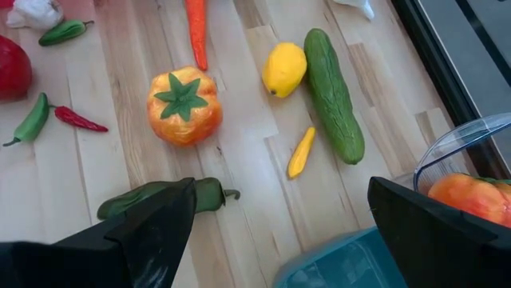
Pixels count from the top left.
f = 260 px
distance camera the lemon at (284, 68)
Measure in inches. 11.2 inches.
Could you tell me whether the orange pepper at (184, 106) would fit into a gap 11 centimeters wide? Yes.
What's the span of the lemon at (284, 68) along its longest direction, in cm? 6.3 centimeters.
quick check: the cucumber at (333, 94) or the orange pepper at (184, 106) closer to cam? The orange pepper.
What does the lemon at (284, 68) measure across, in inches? 1.8 inches.
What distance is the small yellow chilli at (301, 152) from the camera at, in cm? 29.5 centimeters.
